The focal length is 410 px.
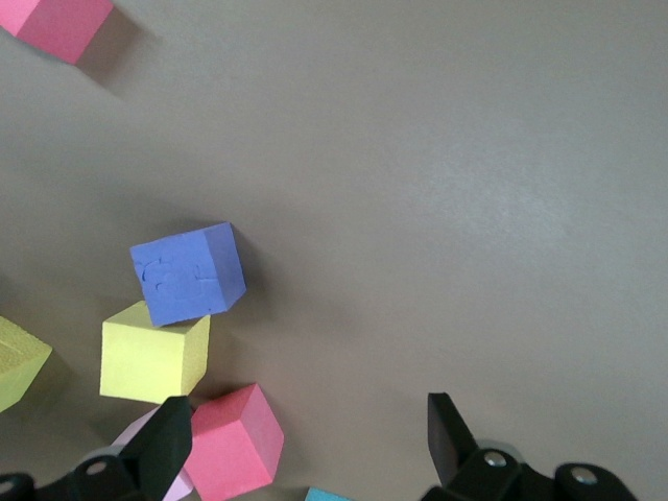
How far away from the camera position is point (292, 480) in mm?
378

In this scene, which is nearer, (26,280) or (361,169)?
(361,169)

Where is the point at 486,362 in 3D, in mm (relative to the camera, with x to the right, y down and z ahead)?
(132, 97, 352)

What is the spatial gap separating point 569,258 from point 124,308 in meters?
0.388

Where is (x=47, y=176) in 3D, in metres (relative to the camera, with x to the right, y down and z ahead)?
(-0.247, -0.065, 0.343)

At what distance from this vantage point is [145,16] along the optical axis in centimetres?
32.1

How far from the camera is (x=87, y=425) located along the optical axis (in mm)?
378

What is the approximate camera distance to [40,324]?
36.4 cm

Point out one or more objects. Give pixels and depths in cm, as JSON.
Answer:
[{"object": "red block", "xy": [235, 443], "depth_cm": 31.2}]

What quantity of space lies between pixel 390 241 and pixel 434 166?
7.1 centimetres

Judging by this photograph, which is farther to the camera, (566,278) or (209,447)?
(566,278)

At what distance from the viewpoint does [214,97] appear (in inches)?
12.93

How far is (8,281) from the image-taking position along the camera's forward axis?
359 mm

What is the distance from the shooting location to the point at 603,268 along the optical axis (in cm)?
33.6

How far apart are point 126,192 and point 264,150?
0.124 m

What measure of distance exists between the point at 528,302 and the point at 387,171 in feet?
0.537

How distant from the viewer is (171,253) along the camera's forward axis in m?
0.290
